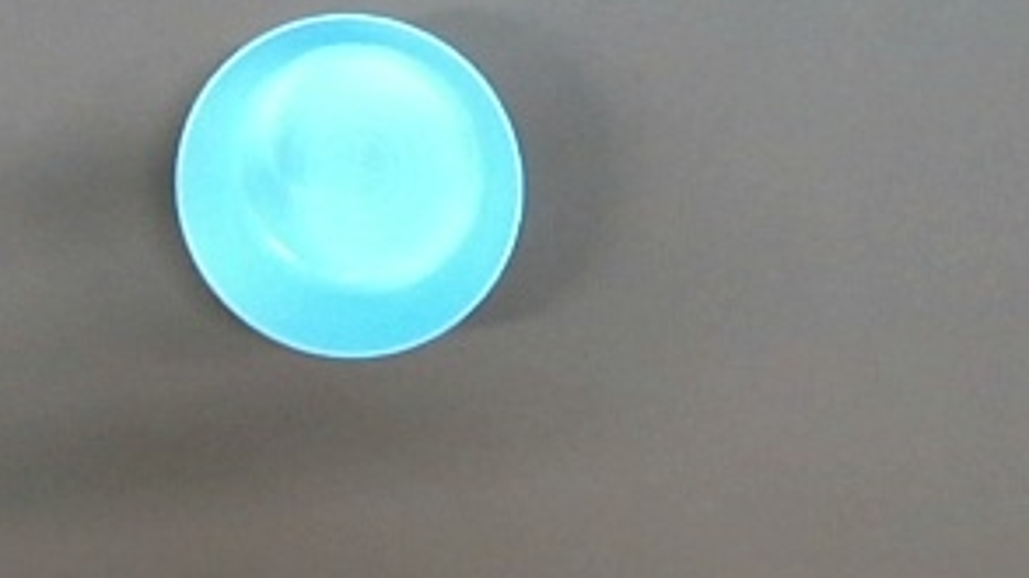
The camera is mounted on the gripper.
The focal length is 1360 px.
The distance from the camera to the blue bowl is 51.5 centimetres.
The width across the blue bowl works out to 12.6 centimetres.
